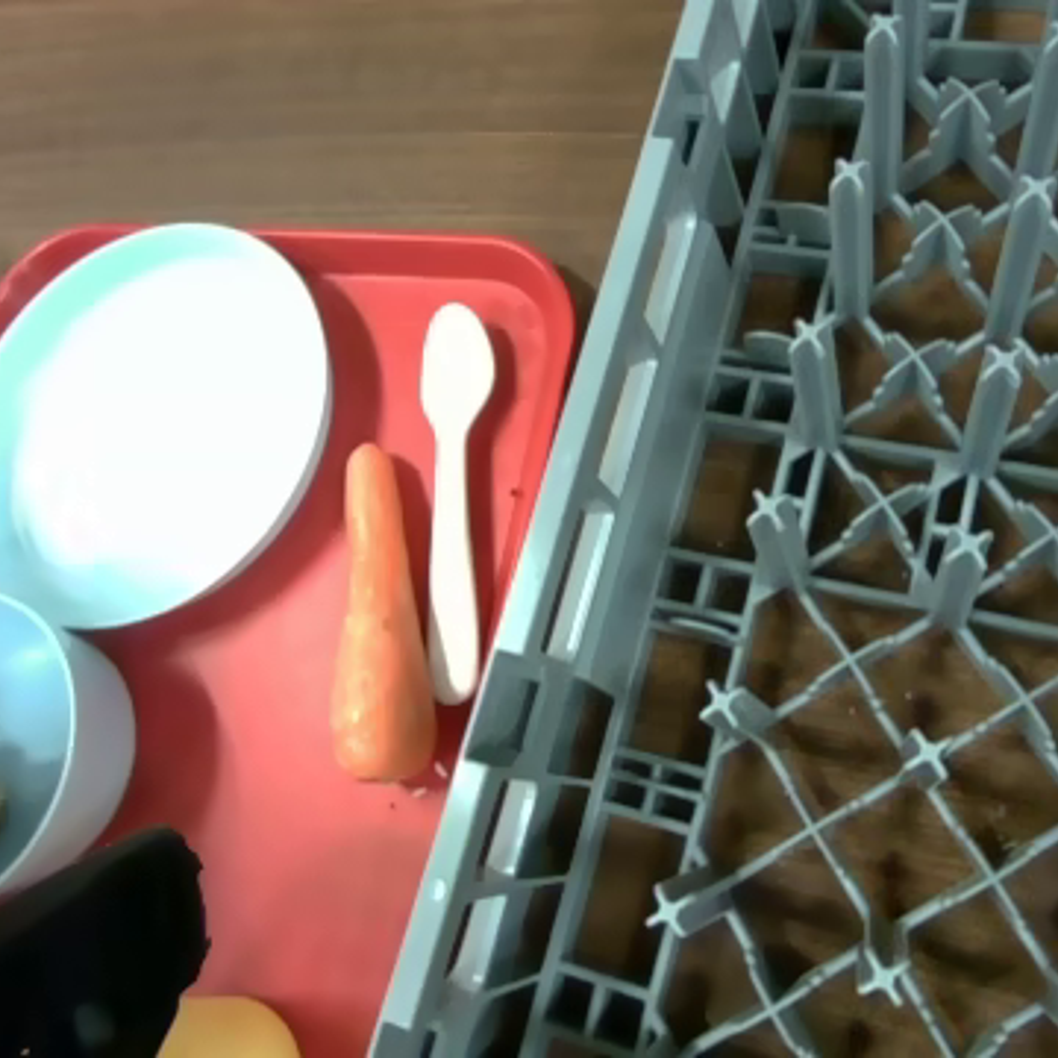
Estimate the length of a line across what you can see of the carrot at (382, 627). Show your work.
Actual span: about 12.4 cm
Endpoints: (382, 454), (382, 780)
Span in pixels = 780 - 454 = 326 px
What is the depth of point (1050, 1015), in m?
0.279
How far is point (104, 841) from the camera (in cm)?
36.9
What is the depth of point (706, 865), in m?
0.304
